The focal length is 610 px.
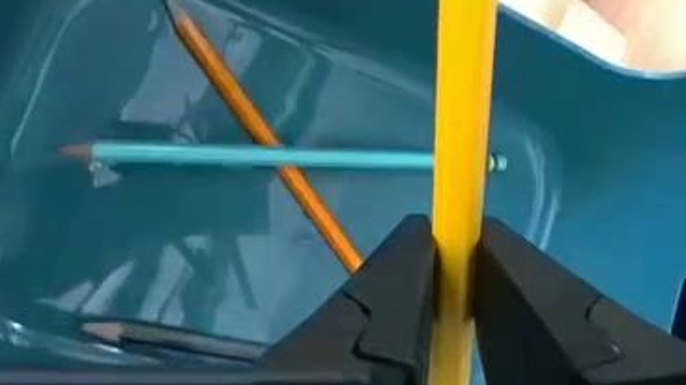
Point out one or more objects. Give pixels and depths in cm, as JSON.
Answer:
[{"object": "yellow pencil", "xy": [468, 43], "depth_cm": 8.2}, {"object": "orange pencil", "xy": [255, 128], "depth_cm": 22.9}]

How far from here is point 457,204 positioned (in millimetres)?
91

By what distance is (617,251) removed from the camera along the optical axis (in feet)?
0.81

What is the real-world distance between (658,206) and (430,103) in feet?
0.33

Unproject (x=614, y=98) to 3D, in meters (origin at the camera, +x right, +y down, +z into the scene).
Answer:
(0.095, -0.033, 0.202)

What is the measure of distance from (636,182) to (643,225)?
0.060ft

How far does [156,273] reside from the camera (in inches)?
9.05

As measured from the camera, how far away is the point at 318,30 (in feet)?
0.75

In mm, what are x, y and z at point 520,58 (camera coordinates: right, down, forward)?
(60, -45, 198)

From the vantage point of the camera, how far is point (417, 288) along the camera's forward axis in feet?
0.25

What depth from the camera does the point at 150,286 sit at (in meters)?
0.23

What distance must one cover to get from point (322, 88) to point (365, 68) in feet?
0.06

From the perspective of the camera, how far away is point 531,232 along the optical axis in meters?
0.27

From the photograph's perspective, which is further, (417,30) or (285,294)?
(285,294)

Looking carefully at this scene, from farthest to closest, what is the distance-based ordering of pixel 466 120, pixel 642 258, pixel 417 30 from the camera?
pixel 642 258
pixel 417 30
pixel 466 120

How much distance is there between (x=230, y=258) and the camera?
23.8 cm

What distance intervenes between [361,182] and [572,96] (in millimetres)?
91
